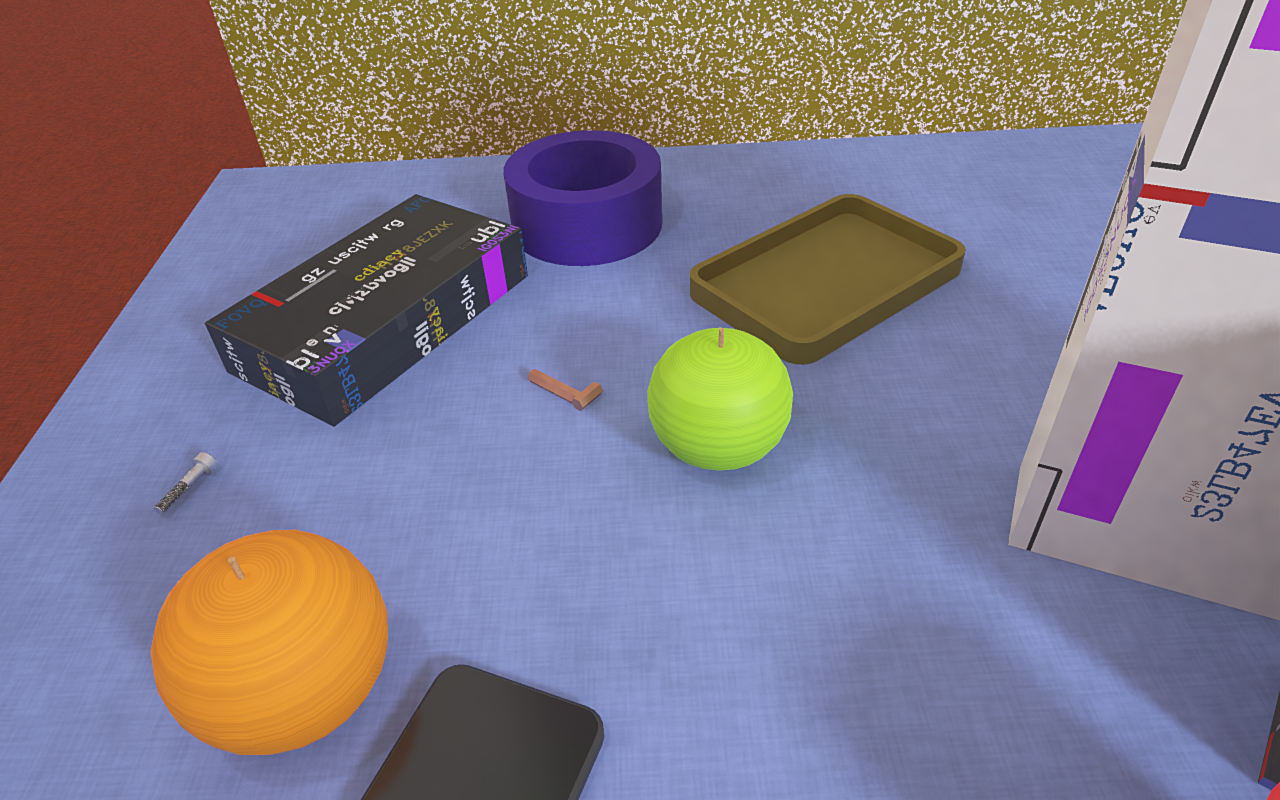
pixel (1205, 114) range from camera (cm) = 26.5
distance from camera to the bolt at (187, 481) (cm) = 44.8
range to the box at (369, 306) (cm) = 50.6
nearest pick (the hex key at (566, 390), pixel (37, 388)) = hex key at (566, 390)
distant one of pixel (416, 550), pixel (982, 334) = pixel (982, 334)
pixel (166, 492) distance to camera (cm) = 45.4
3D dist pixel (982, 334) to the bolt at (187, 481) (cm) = 45.2
